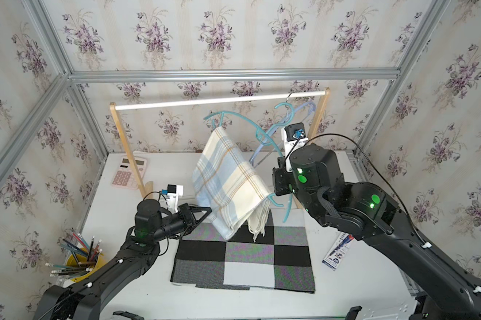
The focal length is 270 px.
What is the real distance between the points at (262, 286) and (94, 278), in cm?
52.2
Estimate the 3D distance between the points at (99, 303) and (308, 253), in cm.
69.4
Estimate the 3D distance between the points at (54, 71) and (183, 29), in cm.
46.4
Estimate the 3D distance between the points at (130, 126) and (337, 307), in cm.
104.4
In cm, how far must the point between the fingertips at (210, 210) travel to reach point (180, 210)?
11.0
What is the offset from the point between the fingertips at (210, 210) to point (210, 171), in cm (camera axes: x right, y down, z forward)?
0.2, -11.6, -1.5
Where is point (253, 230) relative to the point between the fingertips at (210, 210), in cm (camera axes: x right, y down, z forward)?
12.7, 5.6, -1.6
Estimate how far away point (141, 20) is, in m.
0.851
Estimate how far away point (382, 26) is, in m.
0.870
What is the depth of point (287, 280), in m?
0.856
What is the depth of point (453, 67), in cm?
78.7
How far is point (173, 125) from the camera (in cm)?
116.8
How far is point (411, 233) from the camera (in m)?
0.401
